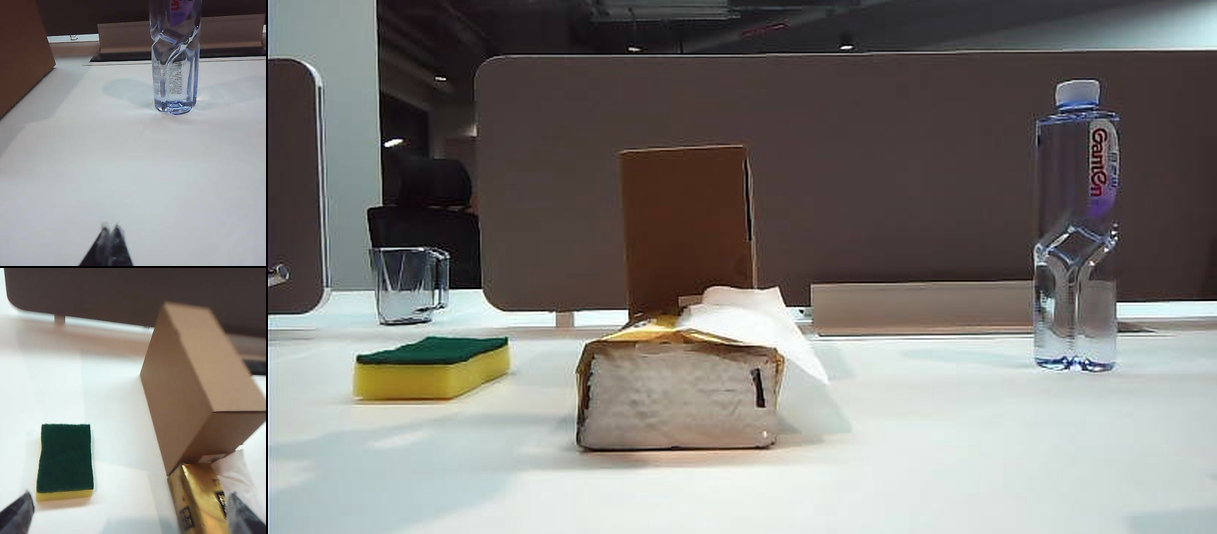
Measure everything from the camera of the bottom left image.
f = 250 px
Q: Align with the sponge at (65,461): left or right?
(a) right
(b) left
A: (b) left
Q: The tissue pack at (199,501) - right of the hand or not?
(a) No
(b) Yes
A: (b) Yes
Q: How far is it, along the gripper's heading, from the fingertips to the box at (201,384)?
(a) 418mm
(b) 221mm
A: (b) 221mm
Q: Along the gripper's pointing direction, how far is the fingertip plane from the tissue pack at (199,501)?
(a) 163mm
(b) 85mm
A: (a) 163mm
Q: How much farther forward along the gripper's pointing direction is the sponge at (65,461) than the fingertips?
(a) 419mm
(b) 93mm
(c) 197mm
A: (c) 197mm
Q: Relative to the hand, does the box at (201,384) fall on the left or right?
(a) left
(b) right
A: (b) right
